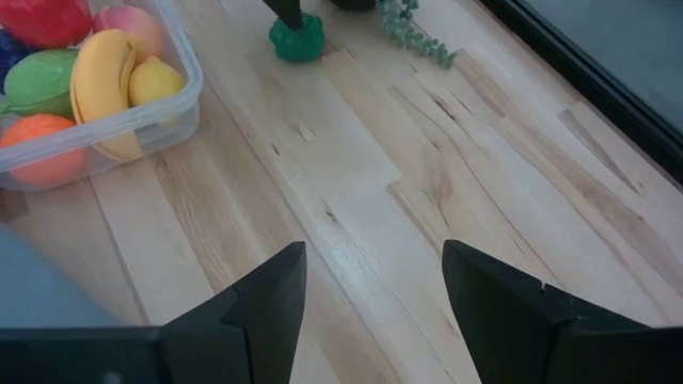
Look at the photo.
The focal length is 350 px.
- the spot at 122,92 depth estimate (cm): 25
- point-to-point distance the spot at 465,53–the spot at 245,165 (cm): 26
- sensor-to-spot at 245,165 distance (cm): 29
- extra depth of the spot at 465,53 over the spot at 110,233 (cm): 12
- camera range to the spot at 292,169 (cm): 29
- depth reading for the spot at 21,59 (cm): 26
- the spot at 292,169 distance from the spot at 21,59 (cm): 22
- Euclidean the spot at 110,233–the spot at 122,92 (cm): 10
